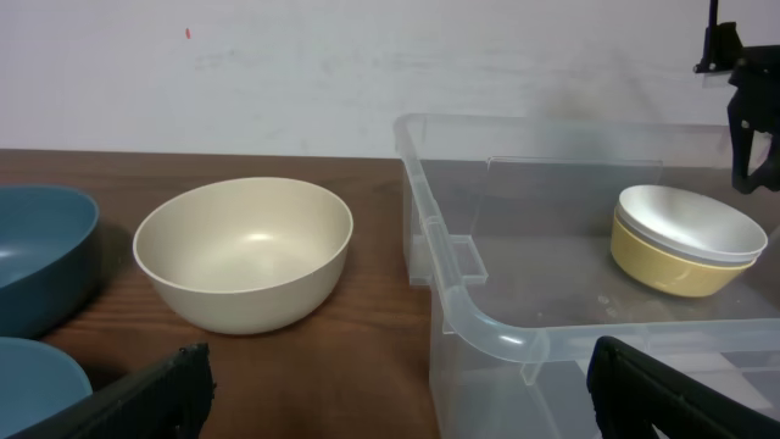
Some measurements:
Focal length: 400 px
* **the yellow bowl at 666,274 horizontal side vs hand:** right
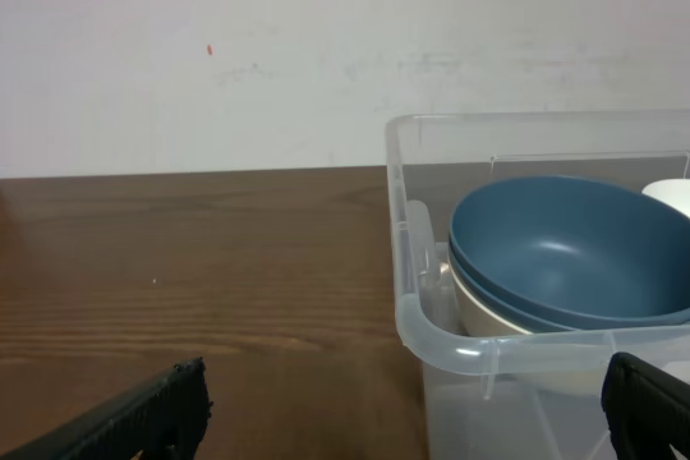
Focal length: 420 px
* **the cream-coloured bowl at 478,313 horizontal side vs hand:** right
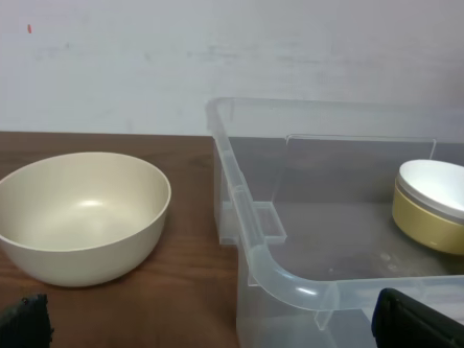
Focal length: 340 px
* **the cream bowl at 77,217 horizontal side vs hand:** left
